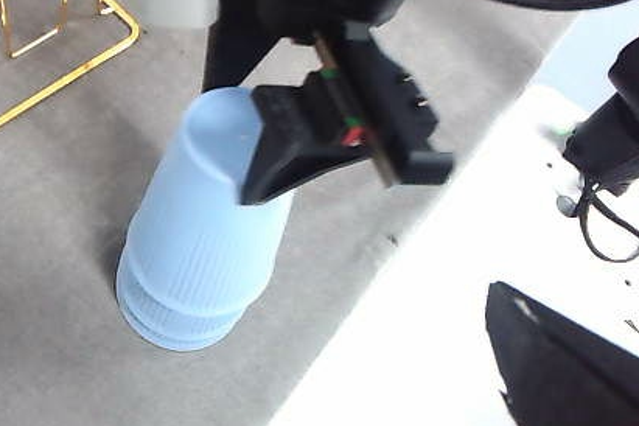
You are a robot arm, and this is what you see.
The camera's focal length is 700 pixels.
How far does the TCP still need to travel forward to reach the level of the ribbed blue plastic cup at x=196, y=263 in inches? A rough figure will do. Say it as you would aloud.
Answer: Eight inches.
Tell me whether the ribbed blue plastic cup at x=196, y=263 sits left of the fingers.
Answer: Yes.
